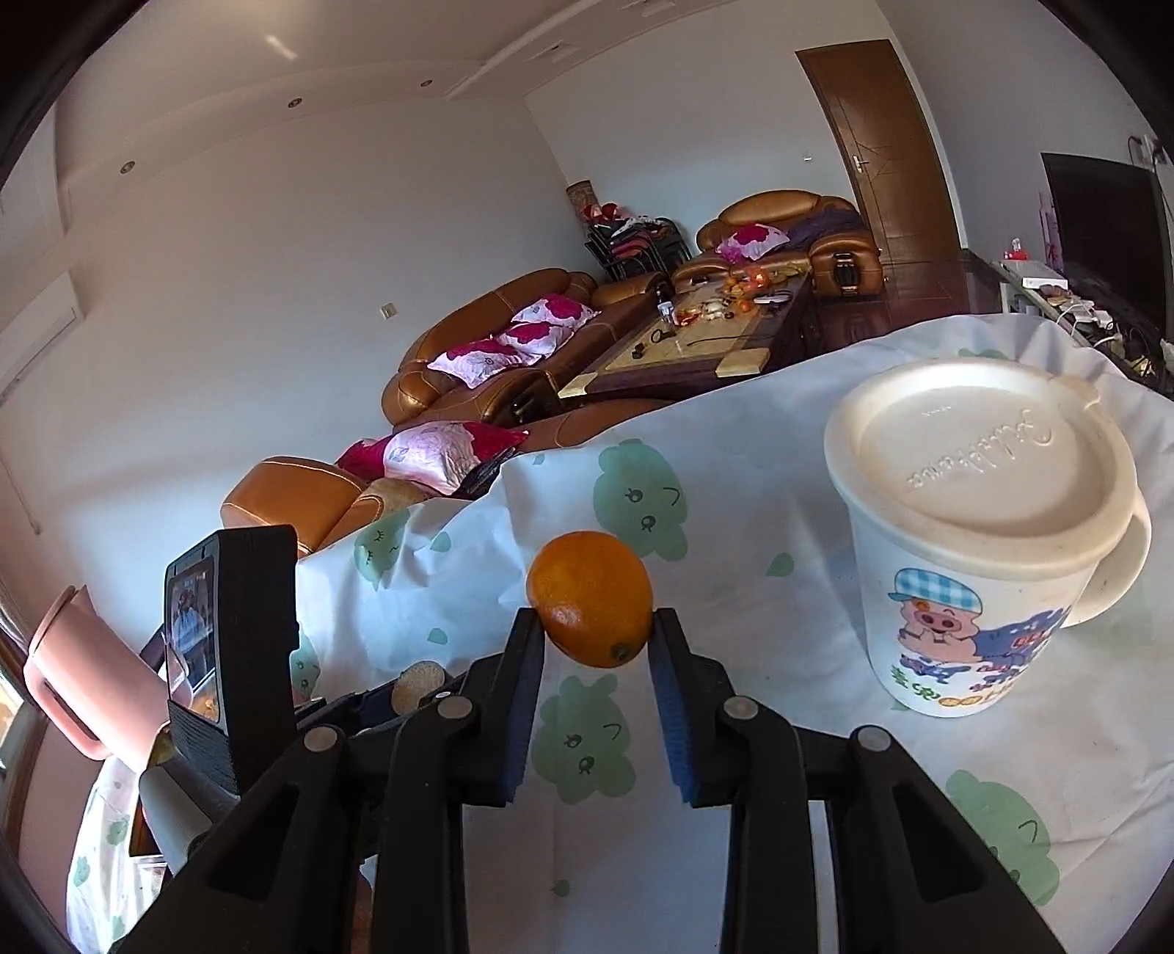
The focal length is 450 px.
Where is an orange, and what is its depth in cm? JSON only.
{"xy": [588, 588], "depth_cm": 11.1}
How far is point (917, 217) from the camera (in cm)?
247.7
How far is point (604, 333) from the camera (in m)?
2.610
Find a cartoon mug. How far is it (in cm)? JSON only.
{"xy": [947, 478], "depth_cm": 8.9}
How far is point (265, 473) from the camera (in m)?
1.166
